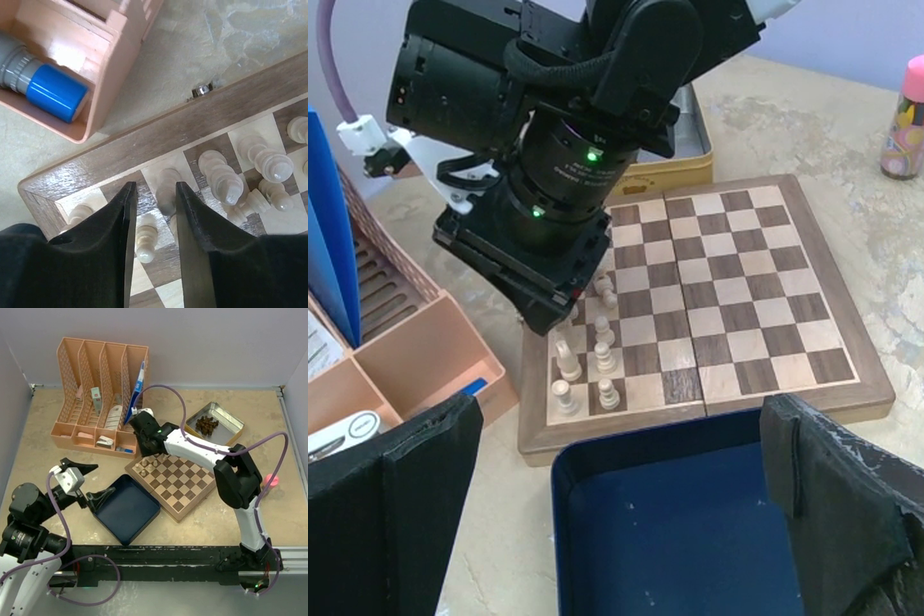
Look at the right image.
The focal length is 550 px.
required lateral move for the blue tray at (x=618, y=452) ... left
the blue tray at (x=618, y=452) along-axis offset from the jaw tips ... 111 mm
